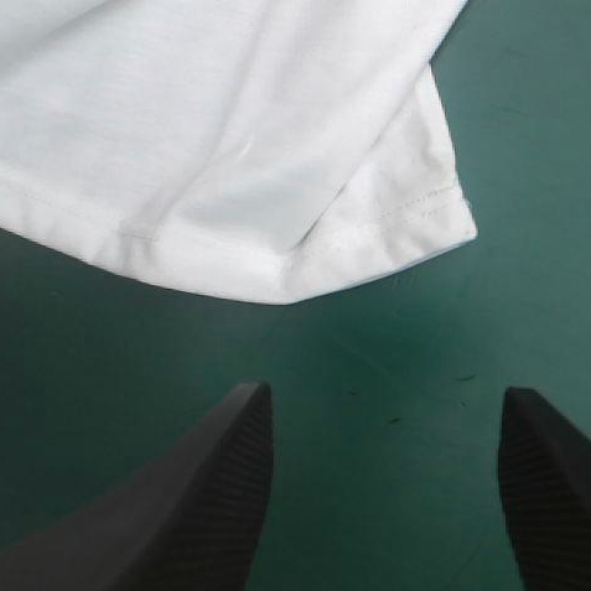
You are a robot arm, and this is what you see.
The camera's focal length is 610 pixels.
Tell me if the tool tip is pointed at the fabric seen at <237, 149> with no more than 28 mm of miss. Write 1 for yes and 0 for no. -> 0
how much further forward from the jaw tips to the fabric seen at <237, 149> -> 12.0 cm.
